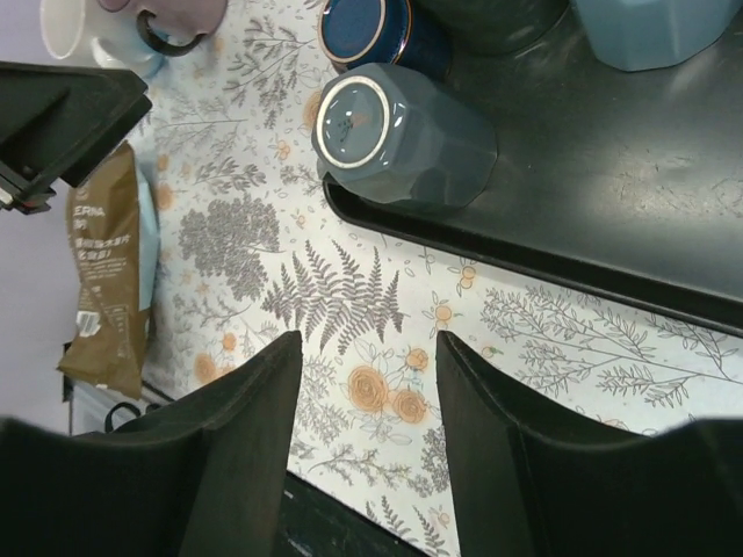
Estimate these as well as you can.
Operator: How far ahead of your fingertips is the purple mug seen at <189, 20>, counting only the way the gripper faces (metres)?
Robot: 0.378 m
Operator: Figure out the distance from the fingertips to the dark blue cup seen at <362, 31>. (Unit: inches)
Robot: 8.1 in
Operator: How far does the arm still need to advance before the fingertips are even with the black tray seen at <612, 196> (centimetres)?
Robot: 13.5 cm
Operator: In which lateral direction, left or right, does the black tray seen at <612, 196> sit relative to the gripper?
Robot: Right
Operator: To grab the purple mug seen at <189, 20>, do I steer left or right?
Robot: Left
